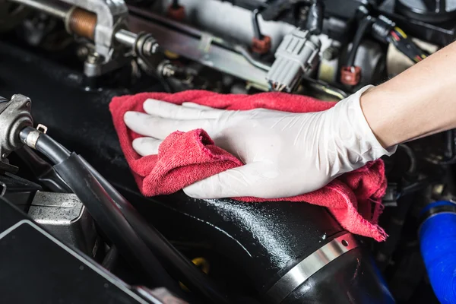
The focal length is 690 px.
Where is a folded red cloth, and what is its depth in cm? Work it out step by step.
Position in the image: (212, 159)
Edges: (114, 122), (383, 193)
Apparent size = √((383 - 114)² + (193 - 122)²) = 278 px
True size ≈ 21.7 cm
Depth = focal length · true size / apparent size = 690 · 21.7 / 278 = 53.9 cm
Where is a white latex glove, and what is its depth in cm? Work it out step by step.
Position in the image: (265, 146)
Edges: (133, 141), (393, 150)
Apparent size = √((393 - 133)² + (150 - 141)²) = 260 px
True size ≈ 20.2 cm
Depth = focal length · true size / apparent size = 690 · 20.2 / 260 = 53.6 cm
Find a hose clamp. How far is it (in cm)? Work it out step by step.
Position in the image: (310, 267)
Edges: (267, 298), (353, 235)
Apparent size = √((353 - 267)² + (298 - 235)²) = 107 px
True size ≈ 7.8 cm
Depth = focal length · true size / apparent size = 690 · 7.8 / 107 = 50.3 cm
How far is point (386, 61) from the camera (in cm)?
71.0
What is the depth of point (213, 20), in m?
0.774
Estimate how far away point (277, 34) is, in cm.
74.3
